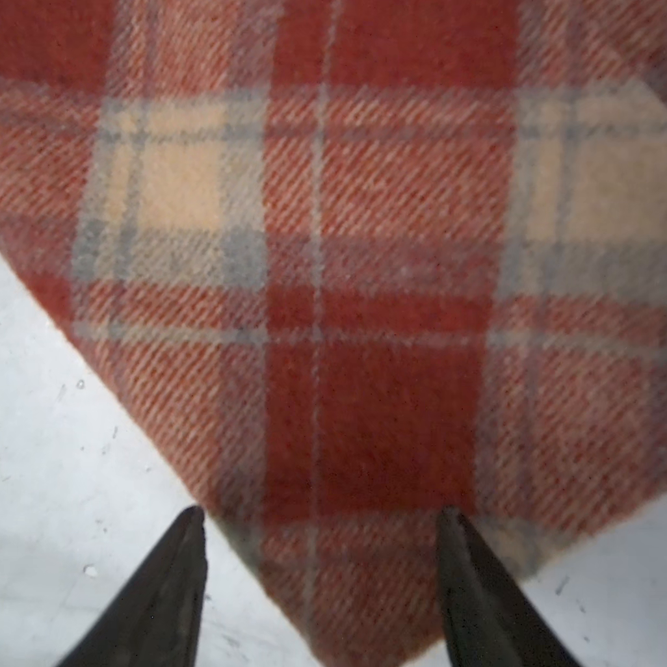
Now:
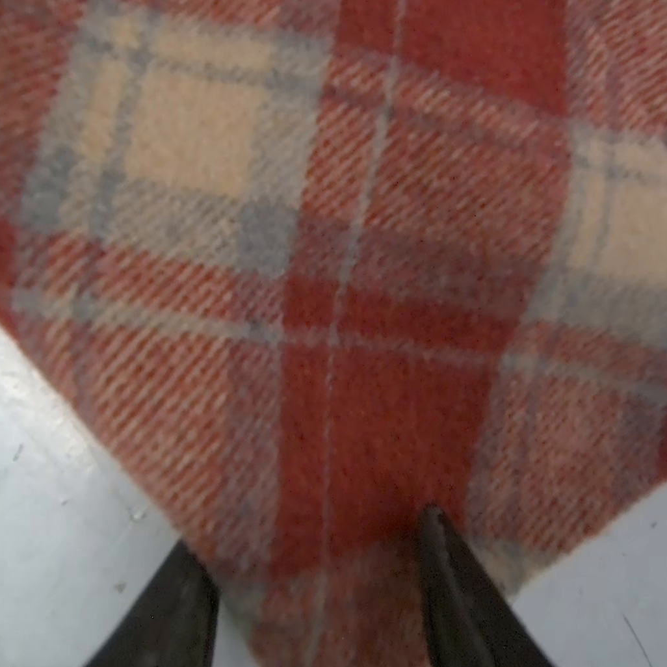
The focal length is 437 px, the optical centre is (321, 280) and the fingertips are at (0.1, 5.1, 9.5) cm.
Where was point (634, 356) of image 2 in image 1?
[648, 320]
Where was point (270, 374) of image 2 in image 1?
[255, 369]
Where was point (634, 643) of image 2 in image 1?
out of view
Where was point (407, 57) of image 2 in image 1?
[335, 80]
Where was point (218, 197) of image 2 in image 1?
[203, 233]
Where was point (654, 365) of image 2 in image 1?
out of view
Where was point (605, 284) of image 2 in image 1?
[584, 250]
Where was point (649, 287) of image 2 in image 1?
[641, 245]
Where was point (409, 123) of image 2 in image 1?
[342, 139]
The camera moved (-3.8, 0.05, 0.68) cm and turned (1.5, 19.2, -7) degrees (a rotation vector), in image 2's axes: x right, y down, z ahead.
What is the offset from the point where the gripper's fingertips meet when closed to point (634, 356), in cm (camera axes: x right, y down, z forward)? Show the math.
Match in image 1: (648, 320)
Lens distortion: small
With the camera's turn undone = (648, 320) rotated by (-1.5, -19.2, 7) degrees = (454, 350)
Parallax in x = 454 − 634 = -180 px
Pixels from centre = 454 − 321 = 133 px
Depth = (focal length × move right − pixels from centre × move ahead) / parallax = (437 × (-3.8) − 133 × 0.68) / (-180) = (-1660.6 − 90.44) / (-180) = -1751.04 / (-180) = 9.7 cm
Right of the camera = (x − centre x) × depth / focal length = (634 − 321) × 9.7 / 437 = 6.9 cm
Down from the camera = (y − centre y) × depth / focal length = (356 − 280) × 9.7 / 437 = 1.7 cm
From the fingertips = (right, down, depth) − fingertips = (6.9, 1.7, 9.7) − (0.1, 5.1, 9.5) = (6.8, -3.4, 0.2) cm
Between the fingers? no
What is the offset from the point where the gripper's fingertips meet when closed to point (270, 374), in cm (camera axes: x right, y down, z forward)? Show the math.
Match in image 1: (255, 369)
Lens distortion: small
With the camera's turn undone = (255, 369) rotated by (-1.5, -19.2, 7) degrees = (77, 373)
Parallax in x = 77 − 270 = -193 px
Pixels from centre = 77 − 321 = -244 px
Depth = (focal length × move right − pixels from centre × move ahead) / parallax = (437 × (-3.8) − (-244) × 0.68) / (-193) = (-1660.6 − (-165.92)) / (-193) = -1494.68 / (-193) = 7.7 cm
Right of the camera ≈ -0.9 cm
Down from the camera ≈ 1.5 cm
From the fingertips = (right, down, depth) − fingertips = (-0.9, 1.5, 7.7) − (0.1, 5.1, 9.5) = (-1.0, -3.6, -1.8) cm
Between the fingers? no
